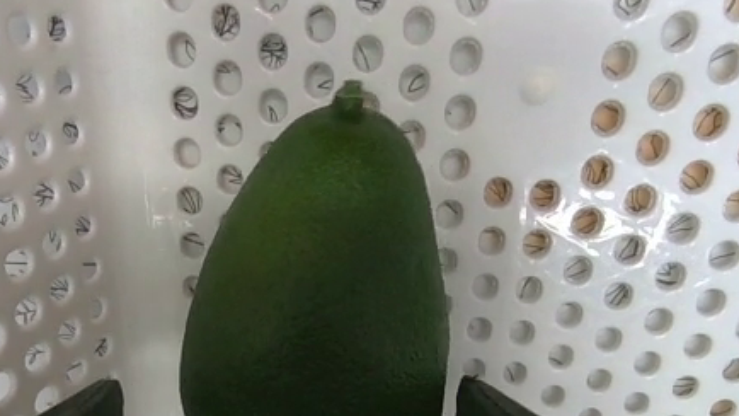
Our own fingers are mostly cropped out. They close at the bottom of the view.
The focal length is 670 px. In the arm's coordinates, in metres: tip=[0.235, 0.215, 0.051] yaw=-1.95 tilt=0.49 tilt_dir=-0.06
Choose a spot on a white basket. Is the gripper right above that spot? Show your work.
White basket: pixel (607, 69)
Spot straight below the gripper: (288, 397)
Gap right in the image ~ 0.065 m
Gap up in the image ~ 0.068 m
Image right, in the arm's axes = (cos(yaw), sin(yaw)) = (cos(-1.95), sin(-1.95)) = (-0.370, -0.929)
Image up, in the arm's axes = (-sin(yaw), cos(yaw)) = (0.929, -0.370)
Move = gap right * image right + gap up * image up = 0.065 * (-0.370, -0.929) + 0.068 * (0.929, -0.370) = (0.039, -0.086) m
New position = tip + move = (0.235, 0.215) + (0.039, -0.086) = (0.274, 0.129) m
Distance to move = sqrt(0.039**2 + (-0.086)**2) = 0.094 m
Lined up (within 0.02 m)? 0.094 >= 0.02, so no
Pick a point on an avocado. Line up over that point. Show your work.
Avocado: pixel (315, 346)
Spot straight below the gripper: (288, 397)
Gap right in the image ~ 0.009 m
Gap up in the image ~ 0.022 m
Image right, in the arm's axes = (cos(yaw), sin(yaw)) = (cos(-1.95), sin(-1.95)) = (-0.370, -0.929)
Image up, in the arm's axes = (-sin(yaw), cos(yaw)) = (0.929, -0.370)
Move = gap right * image right + gap up * image up = 0.009 * (-0.370, -0.929) + 0.022 * (0.929, -0.370) = (0.017, -0.017) m
New position = tip + move = (0.235, 0.215) + (0.017, -0.017) = (0.252, 0.198) m
Distance to move = sqrt(0.017**2 + (-0.017)**2) = 0.024 m
Lined up before moving (within 0.02 m)? 0.024 >= 0.02, so no
